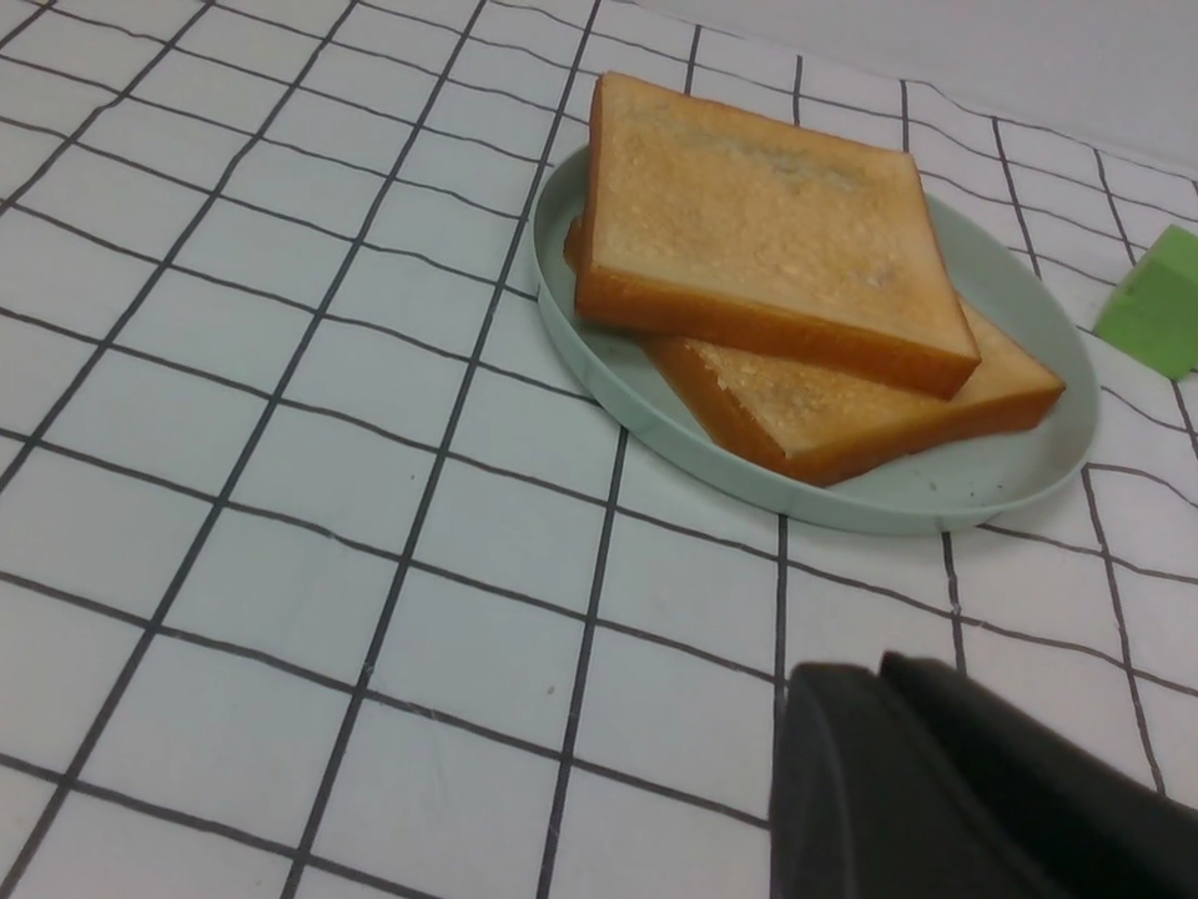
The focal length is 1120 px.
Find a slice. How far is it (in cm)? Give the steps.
Pixel: (760, 251)
Opposite edges: (588, 194), (944, 270)
Span in the image = √((944 − 588)² + (270 − 194)²) = 364 px
Actual span ≈ 11.2 cm
Depth = focal length × actual span / span in the image = 1120 × 11.2 / 364 = 34.5 cm
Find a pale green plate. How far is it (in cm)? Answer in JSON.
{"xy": [955, 485], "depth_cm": 32.7}
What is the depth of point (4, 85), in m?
0.365
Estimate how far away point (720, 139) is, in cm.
36.9
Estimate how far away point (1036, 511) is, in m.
0.331
